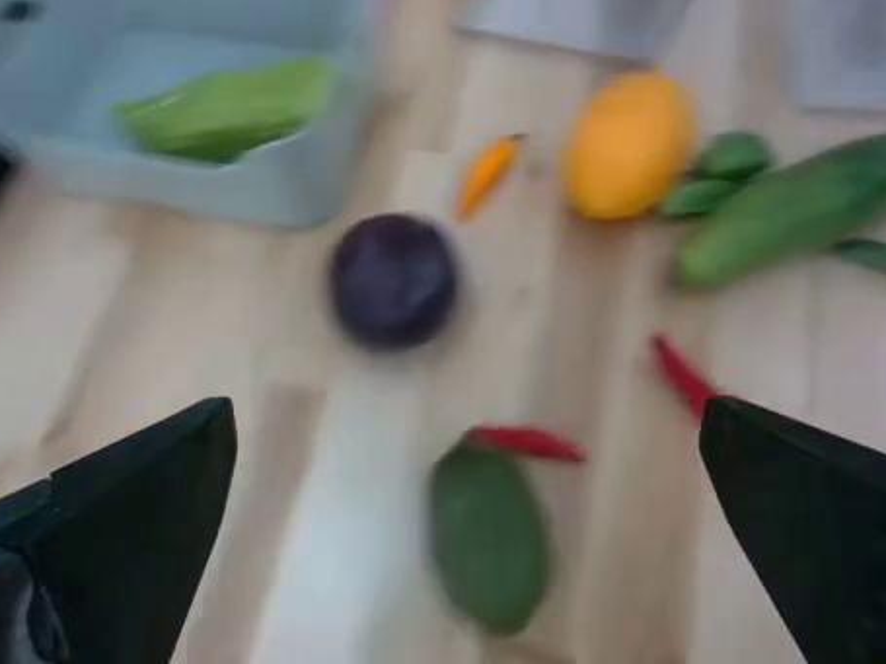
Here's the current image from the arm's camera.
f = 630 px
From the camera's view, if the gripper moved a little leftward, would the space between it and the green cucumber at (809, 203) get smaller or larger? larger
Suppose the green cucumber gets bumped leftward in the photo. Does that move it toward the centre? yes
